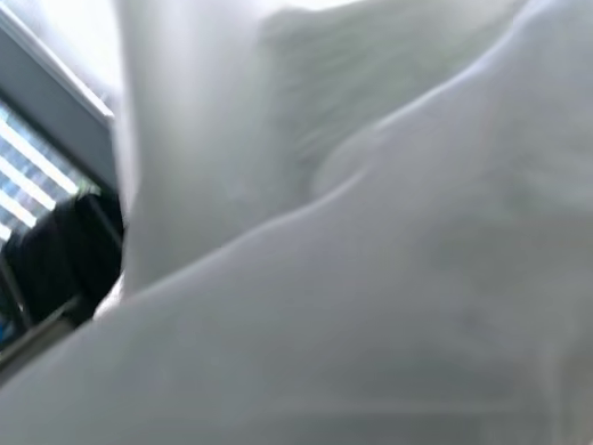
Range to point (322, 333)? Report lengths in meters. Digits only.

0.082

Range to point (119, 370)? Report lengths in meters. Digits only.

0.080

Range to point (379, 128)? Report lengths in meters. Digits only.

0.111

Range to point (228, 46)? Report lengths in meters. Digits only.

0.140

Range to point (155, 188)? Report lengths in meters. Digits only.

0.130

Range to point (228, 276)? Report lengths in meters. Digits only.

0.089

